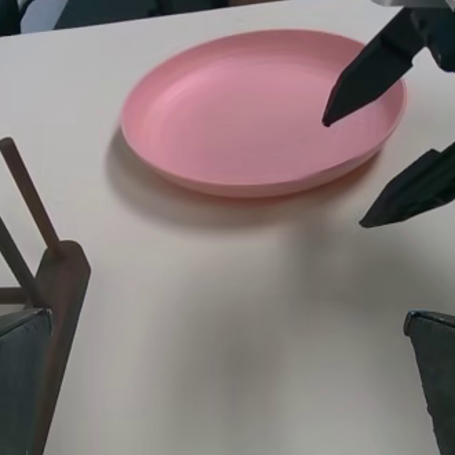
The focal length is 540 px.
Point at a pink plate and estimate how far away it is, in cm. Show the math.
Location: (222, 119)
Opposite edges: (123, 113), (400, 113)
Apparent span = 400 - 123 = 277 px
Physical span ≈ 18.2 cm
Distance from the camera = focal length × physical span / apparent span = 540 × 18.2 / 277 = 35.5 cm
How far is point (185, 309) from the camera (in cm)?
28.0
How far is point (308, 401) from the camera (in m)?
0.24
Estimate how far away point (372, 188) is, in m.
0.31
